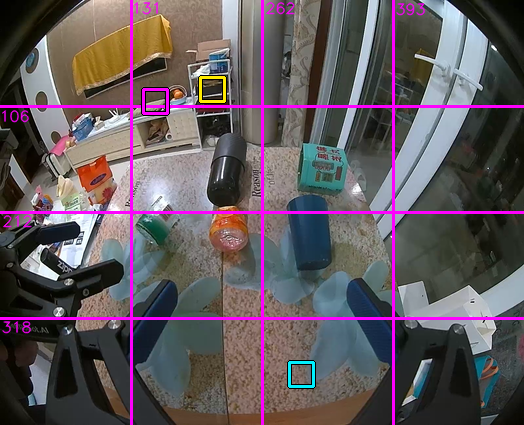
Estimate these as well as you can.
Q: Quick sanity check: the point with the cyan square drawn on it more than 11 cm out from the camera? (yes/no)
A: yes
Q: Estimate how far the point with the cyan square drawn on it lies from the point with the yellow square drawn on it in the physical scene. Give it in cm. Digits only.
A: 173.6
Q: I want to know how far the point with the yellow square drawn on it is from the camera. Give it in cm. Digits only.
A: 130.2
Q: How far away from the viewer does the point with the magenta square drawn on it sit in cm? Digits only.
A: 148.2
